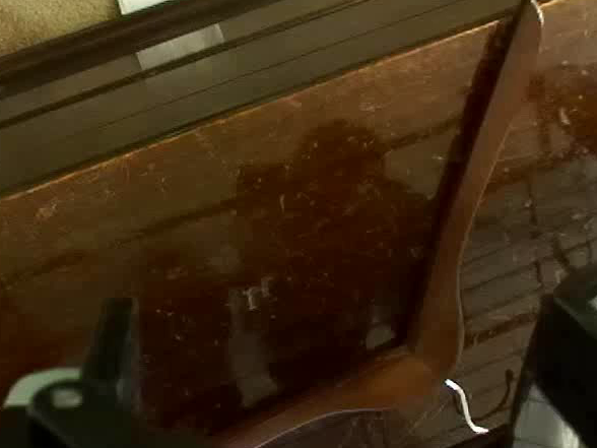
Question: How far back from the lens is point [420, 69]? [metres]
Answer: 0.479 m

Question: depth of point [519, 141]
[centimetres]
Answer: 52.3 cm

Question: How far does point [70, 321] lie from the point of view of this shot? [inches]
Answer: 17.9 in

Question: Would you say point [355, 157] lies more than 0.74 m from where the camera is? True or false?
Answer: false

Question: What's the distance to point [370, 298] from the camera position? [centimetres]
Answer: 52.5 cm

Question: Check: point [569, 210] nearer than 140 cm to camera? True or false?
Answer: true

